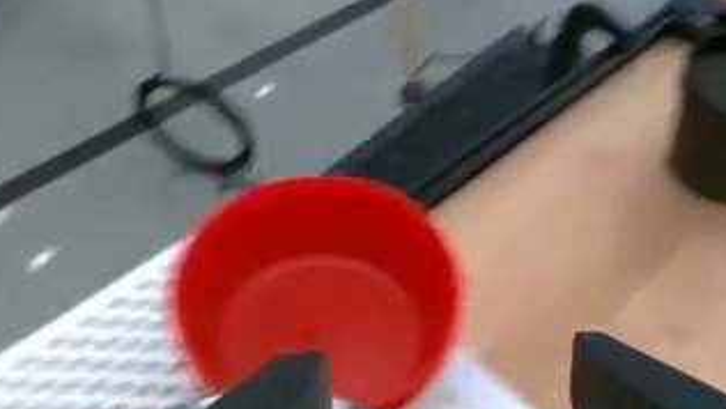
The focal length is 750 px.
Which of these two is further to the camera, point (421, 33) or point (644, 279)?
point (421, 33)

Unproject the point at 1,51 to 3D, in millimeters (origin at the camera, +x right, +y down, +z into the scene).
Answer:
(-1013, -427, 2109)

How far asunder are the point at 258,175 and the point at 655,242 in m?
1.307

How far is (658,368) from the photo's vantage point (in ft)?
0.295

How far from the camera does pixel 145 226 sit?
1.696 m

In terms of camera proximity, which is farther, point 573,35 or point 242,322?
point 573,35

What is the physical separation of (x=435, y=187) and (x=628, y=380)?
0.526 m

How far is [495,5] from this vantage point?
2315 millimetres

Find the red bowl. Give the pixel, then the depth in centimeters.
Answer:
(320, 290), 35.7 centimeters

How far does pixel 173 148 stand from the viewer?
1.811m

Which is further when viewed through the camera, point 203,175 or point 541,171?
point 203,175

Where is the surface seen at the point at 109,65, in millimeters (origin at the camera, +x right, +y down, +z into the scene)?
(-698, -381, 2073)

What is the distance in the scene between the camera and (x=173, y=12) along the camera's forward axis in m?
2.241

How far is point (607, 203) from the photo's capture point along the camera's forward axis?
2.033ft

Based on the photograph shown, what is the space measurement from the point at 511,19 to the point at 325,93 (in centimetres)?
66.4

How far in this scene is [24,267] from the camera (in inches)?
63.55

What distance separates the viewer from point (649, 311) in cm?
54.6

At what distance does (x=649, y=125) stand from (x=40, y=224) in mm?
1427
